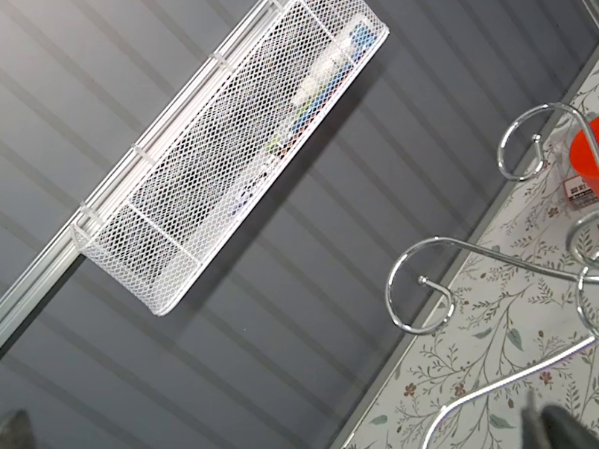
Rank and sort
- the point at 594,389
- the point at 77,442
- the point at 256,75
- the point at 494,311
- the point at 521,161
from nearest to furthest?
the point at 256,75 → the point at 594,389 → the point at 77,442 → the point at 494,311 → the point at 521,161

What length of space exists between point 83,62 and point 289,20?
0.241 m

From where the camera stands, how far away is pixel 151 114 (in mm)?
591

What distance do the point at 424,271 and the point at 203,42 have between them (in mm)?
466

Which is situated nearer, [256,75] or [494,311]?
[256,75]

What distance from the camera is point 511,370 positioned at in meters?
0.631

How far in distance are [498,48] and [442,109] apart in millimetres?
138

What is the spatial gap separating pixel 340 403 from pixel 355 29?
1.678ft

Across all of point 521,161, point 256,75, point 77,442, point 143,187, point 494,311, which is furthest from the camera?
point 521,161

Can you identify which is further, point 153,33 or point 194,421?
point 194,421

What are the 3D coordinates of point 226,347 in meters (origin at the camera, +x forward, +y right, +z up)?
(0.697, -0.099, -0.150)

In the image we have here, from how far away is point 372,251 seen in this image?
0.761 m

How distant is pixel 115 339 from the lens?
24.95 inches

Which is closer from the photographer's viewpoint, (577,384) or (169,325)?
(577,384)

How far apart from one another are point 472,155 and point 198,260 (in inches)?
19.34

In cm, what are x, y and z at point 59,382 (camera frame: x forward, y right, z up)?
(61.8, -28.8, -17.2)

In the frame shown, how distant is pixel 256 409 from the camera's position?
28.96 inches

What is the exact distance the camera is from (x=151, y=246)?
49.6 cm

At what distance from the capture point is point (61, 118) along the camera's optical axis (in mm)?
552

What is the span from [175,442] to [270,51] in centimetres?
48.9

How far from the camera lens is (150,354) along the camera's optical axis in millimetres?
657

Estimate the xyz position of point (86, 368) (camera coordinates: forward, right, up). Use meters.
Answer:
(0.628, -0.259, -0.159)

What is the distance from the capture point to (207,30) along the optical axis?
0.595m
